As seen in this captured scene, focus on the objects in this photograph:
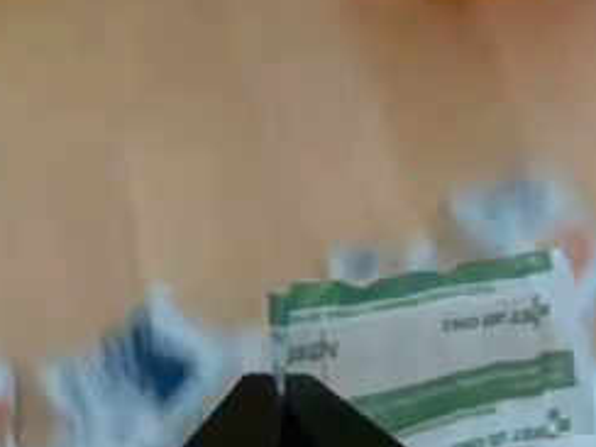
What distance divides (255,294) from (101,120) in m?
0.089

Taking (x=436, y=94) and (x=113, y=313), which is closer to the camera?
(x=113, y=313)

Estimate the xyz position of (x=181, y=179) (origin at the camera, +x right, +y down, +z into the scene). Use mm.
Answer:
(-42, -15, 277)

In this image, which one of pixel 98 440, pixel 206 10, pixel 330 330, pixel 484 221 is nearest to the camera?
pixel 98 440

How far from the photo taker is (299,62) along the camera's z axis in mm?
308

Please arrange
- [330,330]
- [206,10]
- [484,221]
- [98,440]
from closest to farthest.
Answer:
[98,440] → [330,330] → [484,221] → [206,10]

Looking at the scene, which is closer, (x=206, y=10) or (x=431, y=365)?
(x=431, y=365)

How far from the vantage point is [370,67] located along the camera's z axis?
0.310m

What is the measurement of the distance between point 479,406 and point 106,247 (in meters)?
0.128

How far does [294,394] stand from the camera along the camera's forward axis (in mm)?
98

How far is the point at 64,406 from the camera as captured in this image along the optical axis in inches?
8.85

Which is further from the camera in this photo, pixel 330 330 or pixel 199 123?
pixel 199 123

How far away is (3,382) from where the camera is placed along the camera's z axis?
9.04 inches

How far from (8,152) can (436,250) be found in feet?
0.503

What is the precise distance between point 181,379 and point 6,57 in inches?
5.99

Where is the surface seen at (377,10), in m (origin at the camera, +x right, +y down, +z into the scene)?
(0.029, -0.083, 0.324)

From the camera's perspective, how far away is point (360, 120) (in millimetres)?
297

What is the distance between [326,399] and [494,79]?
238mm

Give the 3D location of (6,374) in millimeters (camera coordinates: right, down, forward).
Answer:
(-90, 46, 231)

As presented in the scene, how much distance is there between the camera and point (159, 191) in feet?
0.899

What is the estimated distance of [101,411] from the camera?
224mm

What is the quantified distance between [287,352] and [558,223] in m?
0.106

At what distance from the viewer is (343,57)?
31.1 centimetres
